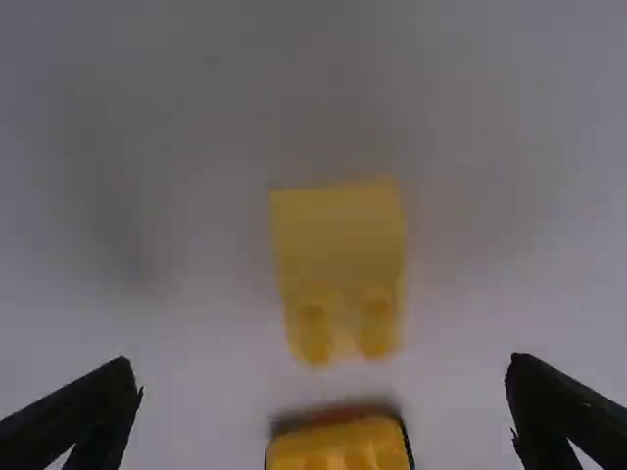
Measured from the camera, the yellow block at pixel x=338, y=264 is 104 mm away.
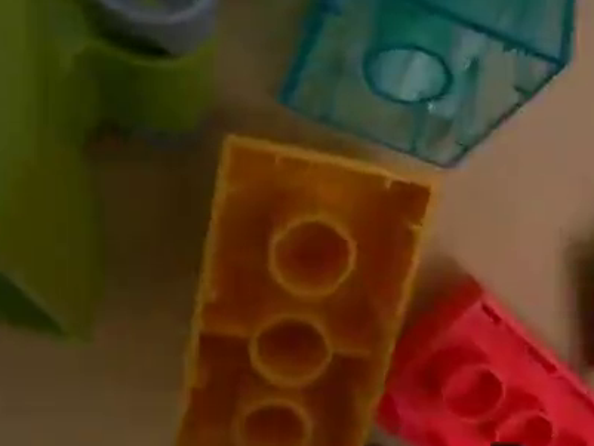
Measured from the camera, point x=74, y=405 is 119 mm away.
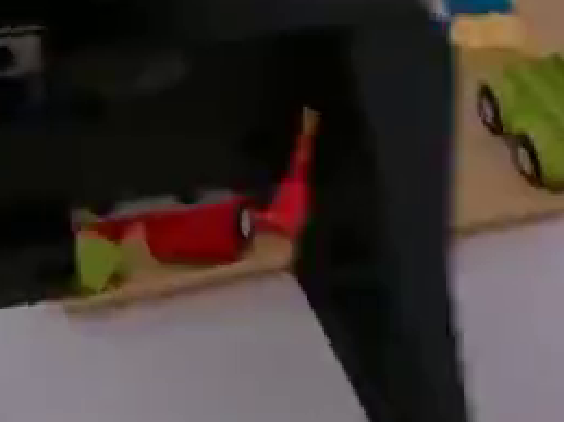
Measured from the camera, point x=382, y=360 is 147 mm away.
